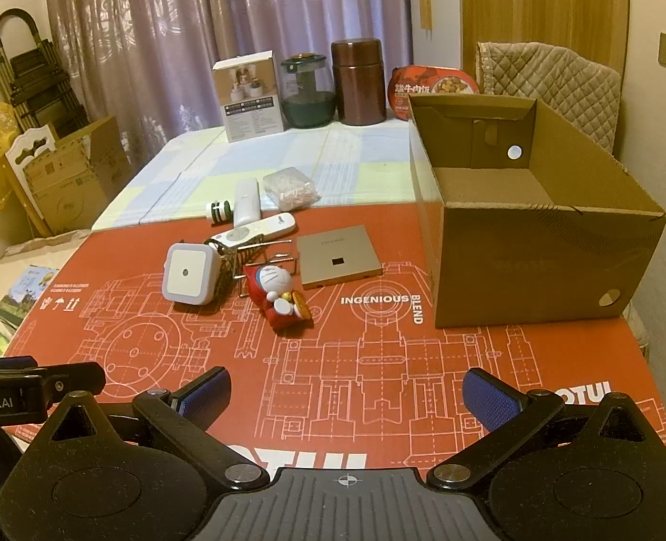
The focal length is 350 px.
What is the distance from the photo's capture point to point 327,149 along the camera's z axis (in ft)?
2.15

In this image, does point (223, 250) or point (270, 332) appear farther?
point (223, 250)

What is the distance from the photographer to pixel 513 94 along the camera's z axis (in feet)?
2.26

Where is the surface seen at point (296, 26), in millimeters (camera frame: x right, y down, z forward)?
(-172, -1087, 1317)

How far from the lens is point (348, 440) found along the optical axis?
9.65 inches

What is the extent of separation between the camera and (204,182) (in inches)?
24.47

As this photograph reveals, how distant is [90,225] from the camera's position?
119.3cm

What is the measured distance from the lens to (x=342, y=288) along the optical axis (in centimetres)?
37.1

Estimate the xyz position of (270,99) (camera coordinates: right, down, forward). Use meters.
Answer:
(-0.137, -0.371, 0.705)

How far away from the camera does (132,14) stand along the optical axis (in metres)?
1.21

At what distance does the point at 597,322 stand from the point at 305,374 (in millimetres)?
291

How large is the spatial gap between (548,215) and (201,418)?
247 mm

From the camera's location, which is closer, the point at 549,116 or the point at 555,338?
the point at 555,338

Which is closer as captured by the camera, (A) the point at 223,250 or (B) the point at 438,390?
(B) the point at 438,390

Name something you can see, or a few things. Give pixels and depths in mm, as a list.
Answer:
- white square night light (189, 276): 360 mm
- flat gold square panel (337, 261): 391 mm
- white remote (256, 229): 454 mm
- red cat figurine (278, 295): 319 mm
- open cardboard box (529, 251): 245 mm

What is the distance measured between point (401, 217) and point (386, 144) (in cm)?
25.3

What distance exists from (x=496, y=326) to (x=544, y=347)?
0.167ft

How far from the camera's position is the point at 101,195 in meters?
1.12
